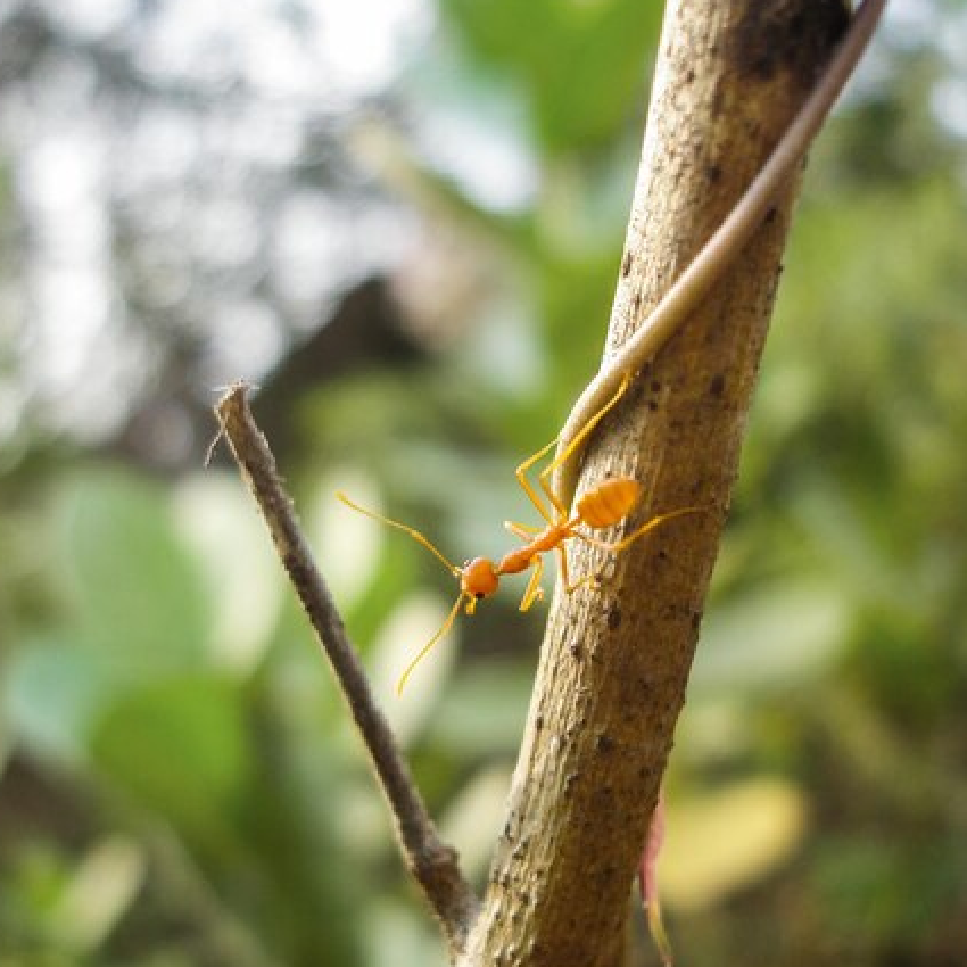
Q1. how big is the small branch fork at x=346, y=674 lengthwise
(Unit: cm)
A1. 2.7 centimeters

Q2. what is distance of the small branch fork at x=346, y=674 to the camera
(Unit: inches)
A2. 3.4 inches

